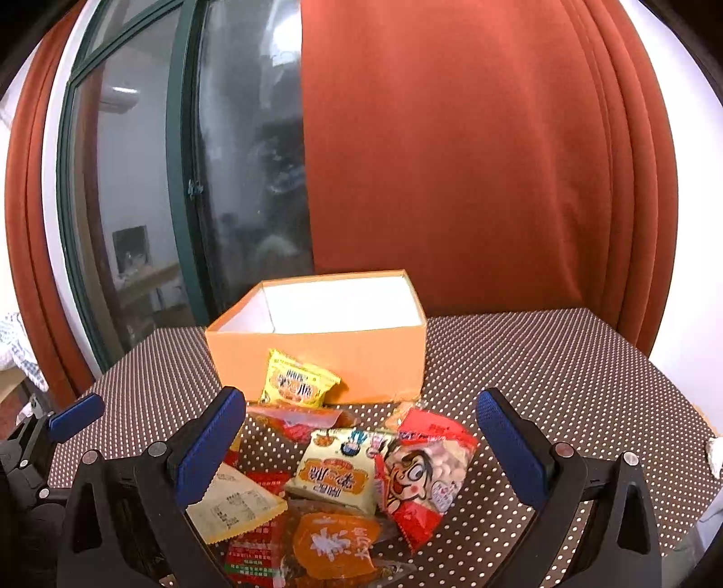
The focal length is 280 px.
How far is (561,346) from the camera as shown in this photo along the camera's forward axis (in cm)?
40.5

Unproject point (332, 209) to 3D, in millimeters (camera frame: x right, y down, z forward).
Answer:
(-52, -171, 432)

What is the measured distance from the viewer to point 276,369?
0.915 feet

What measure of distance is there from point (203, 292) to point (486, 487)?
696mm

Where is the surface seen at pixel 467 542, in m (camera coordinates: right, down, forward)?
(0.084, 0.185, 0.160)

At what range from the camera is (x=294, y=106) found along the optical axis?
445 millimetres

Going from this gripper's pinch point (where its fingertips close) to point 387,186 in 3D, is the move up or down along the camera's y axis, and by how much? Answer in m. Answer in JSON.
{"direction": "up", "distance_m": 0.241}

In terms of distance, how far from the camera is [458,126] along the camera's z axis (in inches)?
14.31

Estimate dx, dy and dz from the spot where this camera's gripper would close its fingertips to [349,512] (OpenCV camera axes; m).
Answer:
(-0.013, 0.116, 0.047)

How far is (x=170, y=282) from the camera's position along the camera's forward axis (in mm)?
659

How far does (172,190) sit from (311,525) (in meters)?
0.710

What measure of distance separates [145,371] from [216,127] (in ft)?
1.780

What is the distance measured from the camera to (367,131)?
37.1 cm

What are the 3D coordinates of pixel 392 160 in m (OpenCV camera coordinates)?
(0.044, -0.244, 0.394)

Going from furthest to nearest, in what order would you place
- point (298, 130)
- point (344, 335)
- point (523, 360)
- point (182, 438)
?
point (298, 130)
point (523, 360)
point (344, 335)
point (182, 438)

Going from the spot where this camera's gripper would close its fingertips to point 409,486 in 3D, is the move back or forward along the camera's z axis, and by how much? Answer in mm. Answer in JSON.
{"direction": "forward", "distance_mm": 38}

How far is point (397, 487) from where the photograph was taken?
0.561ft

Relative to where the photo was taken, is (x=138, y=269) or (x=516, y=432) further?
(x=138, y=269)

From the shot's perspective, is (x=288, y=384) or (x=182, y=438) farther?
(x=288, y=384)

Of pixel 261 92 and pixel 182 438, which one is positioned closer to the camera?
pixel 182 438

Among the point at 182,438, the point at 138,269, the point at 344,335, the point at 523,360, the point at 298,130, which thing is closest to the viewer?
the point at 182,438

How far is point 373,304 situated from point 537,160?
1.336ft

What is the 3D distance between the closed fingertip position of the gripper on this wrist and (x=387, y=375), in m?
0.174

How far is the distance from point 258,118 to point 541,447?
0.667m

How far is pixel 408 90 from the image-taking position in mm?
337

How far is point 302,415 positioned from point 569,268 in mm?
582

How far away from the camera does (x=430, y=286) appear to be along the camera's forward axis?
19.49 inches
